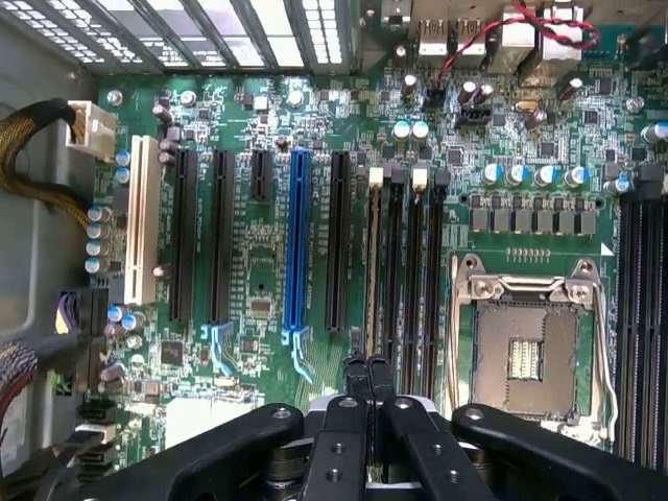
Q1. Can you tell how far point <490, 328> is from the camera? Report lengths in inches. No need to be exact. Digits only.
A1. 8

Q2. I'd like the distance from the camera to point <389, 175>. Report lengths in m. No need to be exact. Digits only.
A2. 0.21

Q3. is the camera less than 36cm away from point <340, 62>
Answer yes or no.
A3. Yes.

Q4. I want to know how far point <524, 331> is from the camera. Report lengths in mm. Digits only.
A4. 202

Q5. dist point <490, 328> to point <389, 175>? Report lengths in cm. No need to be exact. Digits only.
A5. 9

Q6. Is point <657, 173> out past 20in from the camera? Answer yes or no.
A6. No.

